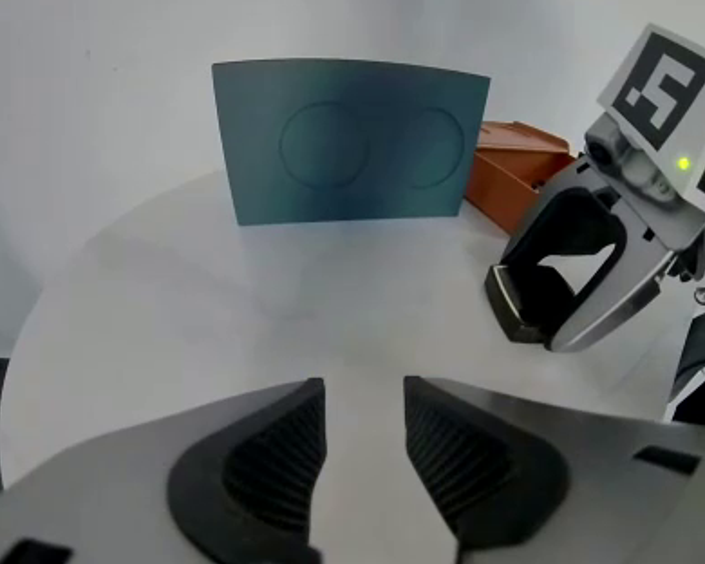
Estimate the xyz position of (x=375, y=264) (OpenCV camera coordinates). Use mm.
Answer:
(19, -14, 229)

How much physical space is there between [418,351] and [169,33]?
1.891 ft

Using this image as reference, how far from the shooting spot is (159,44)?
0.971ft

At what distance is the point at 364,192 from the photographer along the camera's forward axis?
0.25m

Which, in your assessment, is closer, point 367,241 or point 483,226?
point 367,241

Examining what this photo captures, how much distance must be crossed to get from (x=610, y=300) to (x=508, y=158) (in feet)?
0.96

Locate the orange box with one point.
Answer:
(514, 172)

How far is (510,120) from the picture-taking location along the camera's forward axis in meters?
0.52

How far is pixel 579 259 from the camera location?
24.4cm

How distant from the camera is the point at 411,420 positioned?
4.48 inches

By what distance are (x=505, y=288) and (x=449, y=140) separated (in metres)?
0.15

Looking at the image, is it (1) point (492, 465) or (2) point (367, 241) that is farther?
(2) point (367, 241)

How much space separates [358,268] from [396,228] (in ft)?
0.24

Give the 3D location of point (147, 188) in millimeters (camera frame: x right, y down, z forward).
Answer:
(-422, -180, 462)

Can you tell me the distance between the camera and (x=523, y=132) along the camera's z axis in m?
0.40

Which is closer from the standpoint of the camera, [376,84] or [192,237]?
[376,84]

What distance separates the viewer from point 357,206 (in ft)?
0.87

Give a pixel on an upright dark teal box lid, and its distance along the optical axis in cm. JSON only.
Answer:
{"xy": [347, 141], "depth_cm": 21.7}

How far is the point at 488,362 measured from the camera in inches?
6.43
